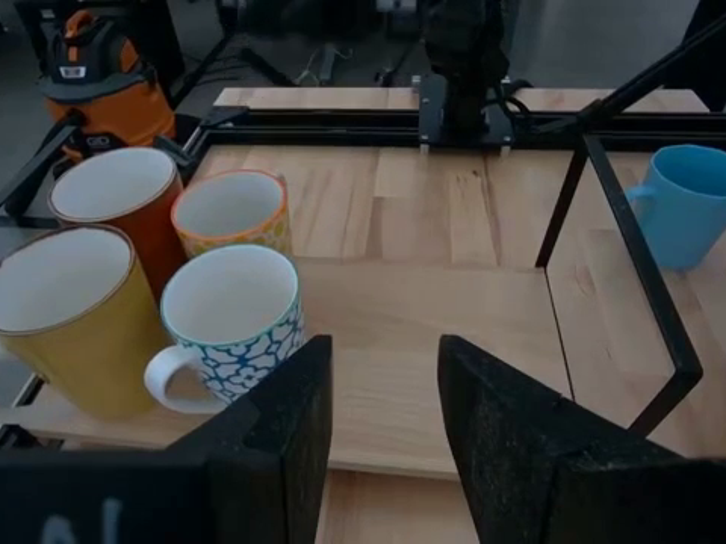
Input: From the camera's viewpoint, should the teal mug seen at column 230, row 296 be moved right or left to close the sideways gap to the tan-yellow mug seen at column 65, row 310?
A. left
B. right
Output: A
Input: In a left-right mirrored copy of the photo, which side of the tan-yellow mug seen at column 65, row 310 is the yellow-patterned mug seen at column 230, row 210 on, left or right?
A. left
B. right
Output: A
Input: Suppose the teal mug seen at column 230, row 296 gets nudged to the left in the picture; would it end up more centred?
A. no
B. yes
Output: A
